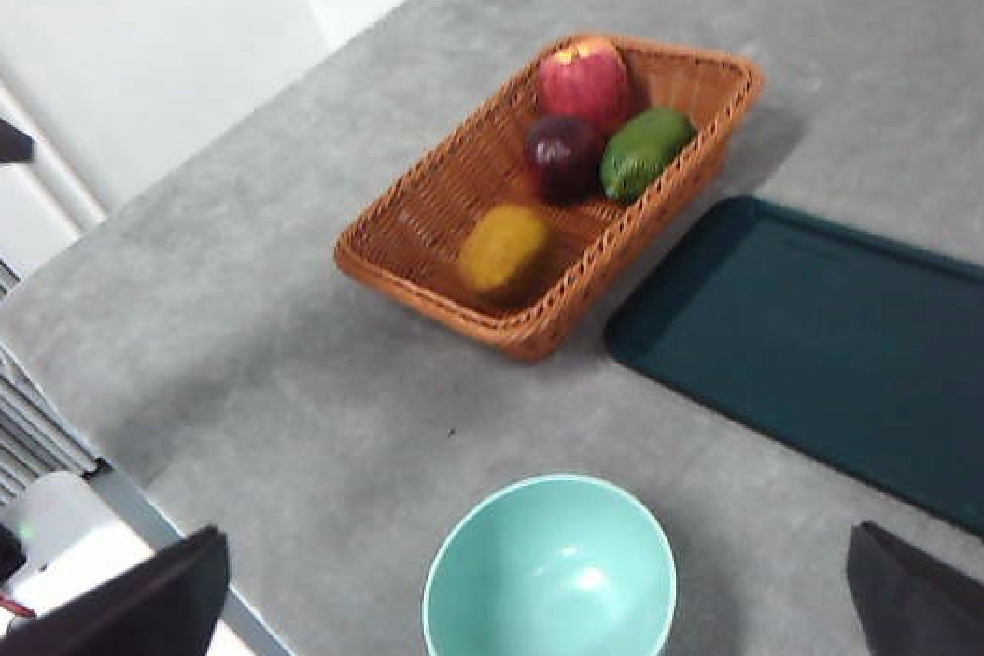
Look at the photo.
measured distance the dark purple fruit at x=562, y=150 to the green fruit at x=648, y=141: 6.1 cm
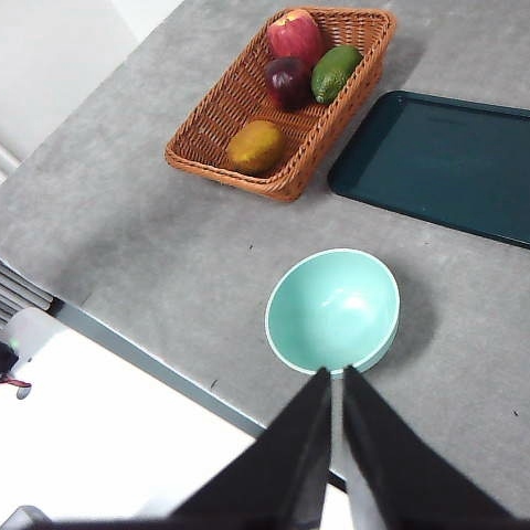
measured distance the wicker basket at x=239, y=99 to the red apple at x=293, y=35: 10.5 cm
